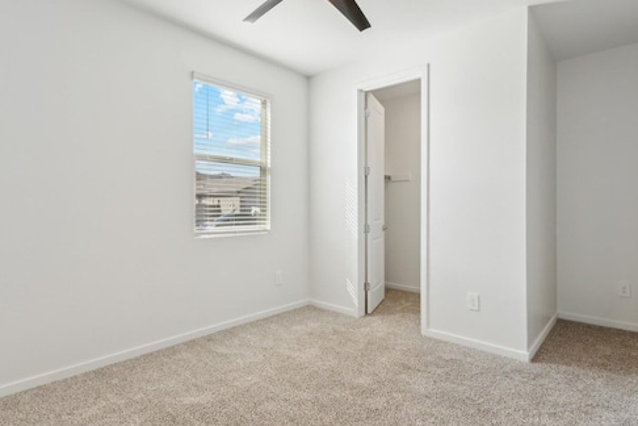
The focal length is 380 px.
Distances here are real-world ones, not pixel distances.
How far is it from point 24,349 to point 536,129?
389 centimetres

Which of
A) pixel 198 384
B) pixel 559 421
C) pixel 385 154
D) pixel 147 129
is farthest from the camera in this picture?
pixel 385 154

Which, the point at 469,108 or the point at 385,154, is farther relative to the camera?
the point at 385,154

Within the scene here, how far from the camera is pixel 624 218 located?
11.2 ft

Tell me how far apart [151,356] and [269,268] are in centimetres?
136

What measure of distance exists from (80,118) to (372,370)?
2.62 metres

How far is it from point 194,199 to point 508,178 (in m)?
2.52

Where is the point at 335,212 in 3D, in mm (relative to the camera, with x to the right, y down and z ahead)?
(174, -10, 4008)

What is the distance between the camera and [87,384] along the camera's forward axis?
2.41 m

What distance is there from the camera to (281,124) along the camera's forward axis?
3925mm

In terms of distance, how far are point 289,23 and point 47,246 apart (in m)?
2.35

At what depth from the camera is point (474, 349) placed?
2.98 meters

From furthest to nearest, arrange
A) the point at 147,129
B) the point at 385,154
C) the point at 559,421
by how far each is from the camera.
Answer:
the point at 385,154, the point at 147,129, the point at 559,421

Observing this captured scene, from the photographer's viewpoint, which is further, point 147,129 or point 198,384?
point 147,129

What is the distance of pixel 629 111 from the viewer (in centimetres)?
334

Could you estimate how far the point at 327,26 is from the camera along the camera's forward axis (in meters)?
3.01

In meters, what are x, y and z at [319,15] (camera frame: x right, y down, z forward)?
(0.00, -1.50, 2.82)

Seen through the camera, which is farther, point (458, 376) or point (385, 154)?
point (385, 154)

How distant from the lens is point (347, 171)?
3882mm

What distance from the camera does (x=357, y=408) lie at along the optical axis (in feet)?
6.93

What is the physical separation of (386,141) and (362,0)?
2682mm

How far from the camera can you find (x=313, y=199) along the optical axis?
13.8 feet

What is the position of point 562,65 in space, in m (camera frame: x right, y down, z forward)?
(2.40, -1.46, 3.66)
